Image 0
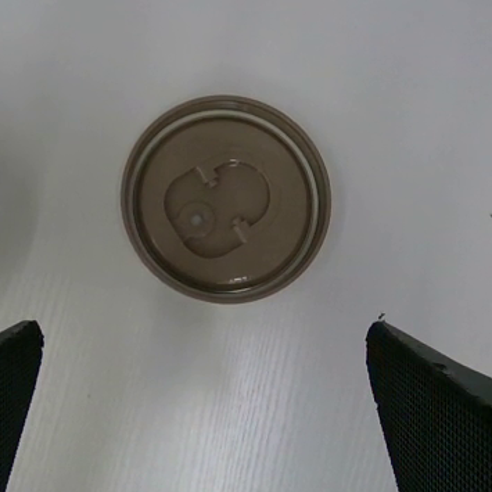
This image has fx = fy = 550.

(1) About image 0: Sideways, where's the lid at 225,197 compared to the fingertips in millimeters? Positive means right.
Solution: 11
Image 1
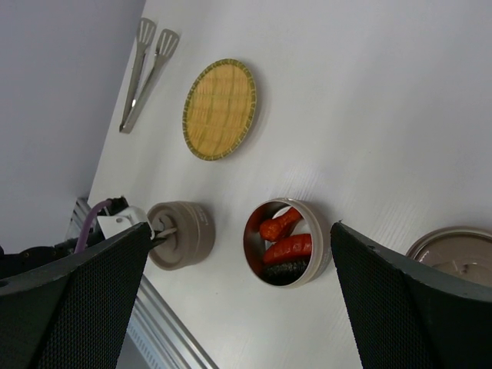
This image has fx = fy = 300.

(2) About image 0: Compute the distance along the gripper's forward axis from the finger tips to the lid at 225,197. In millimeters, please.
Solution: 143
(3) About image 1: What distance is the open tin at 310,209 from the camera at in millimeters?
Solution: 377
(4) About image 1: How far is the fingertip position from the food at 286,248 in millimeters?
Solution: 259
